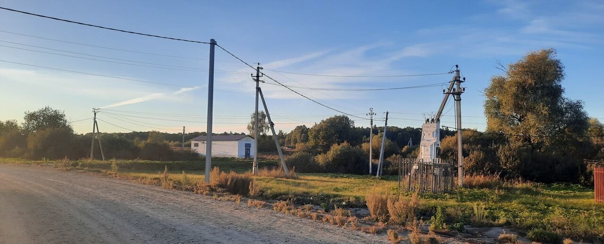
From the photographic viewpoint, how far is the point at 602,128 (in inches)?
1704

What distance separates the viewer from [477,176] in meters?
19.8

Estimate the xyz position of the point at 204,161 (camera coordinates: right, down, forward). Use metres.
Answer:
(-14.07, 5.59, 50.75)

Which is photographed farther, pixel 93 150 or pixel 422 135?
pixel 93 150

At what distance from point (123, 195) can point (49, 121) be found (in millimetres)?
58190

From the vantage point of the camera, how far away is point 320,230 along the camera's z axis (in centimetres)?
827

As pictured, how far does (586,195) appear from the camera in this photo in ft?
57.7

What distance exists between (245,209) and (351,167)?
109ft

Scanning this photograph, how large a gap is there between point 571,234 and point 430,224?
318 cm

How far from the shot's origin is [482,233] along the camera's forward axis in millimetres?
8820

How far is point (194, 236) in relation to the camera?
725 centimetres

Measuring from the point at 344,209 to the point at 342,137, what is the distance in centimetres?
6076

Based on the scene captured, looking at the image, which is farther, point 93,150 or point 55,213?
point 93,150

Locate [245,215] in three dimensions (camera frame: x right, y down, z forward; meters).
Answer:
(-1.57, 2.58, 9.77)

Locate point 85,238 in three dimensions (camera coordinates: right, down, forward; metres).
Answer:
(-4.23, 2.27, 6.89)

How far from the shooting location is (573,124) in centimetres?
2766

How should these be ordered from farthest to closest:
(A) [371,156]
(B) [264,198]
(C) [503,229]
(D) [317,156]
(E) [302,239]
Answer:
(D) [317,156] → (A) [371,156] → (B) [264,198] → (C) [503,229] → (E) [302,239]

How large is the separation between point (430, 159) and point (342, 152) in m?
26.1

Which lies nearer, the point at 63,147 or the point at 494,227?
the point at 494,227

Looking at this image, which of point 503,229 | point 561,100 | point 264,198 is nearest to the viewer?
point 503,229

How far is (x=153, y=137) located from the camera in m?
64.6

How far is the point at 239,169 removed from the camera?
3894 centimetres

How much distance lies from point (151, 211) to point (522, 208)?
11825mm
